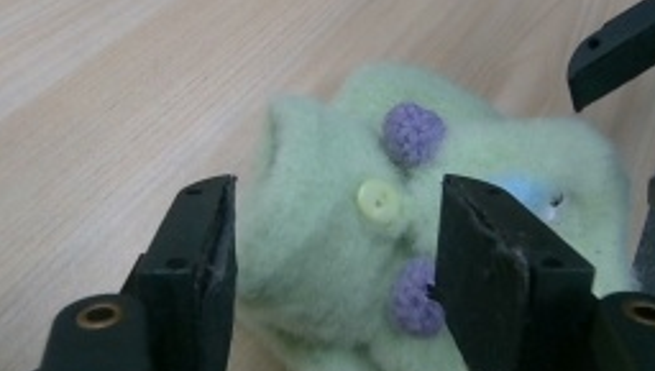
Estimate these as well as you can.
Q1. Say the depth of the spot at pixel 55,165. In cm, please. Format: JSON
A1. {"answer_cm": 16.0}

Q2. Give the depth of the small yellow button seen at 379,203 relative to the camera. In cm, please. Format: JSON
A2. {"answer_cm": 13.3}

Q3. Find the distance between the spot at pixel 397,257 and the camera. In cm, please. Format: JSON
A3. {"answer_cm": 13.2}

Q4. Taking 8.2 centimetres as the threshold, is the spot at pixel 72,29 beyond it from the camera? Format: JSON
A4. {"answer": true}

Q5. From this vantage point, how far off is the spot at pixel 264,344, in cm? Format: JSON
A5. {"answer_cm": 15.0}

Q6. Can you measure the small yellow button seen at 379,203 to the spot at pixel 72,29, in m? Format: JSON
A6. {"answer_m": 0.129}

